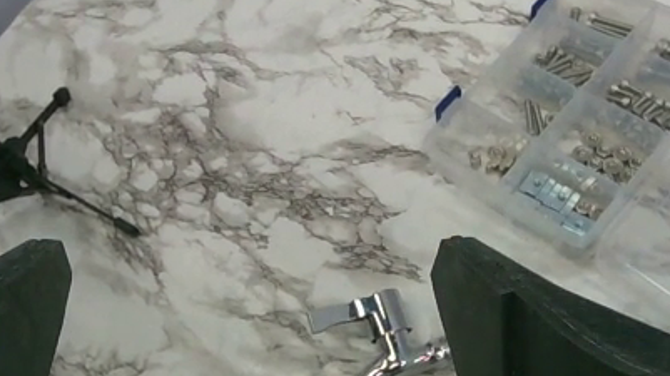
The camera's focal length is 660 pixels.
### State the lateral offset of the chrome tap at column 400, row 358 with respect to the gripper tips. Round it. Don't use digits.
Right: three inches

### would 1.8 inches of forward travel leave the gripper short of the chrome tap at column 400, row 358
Yes

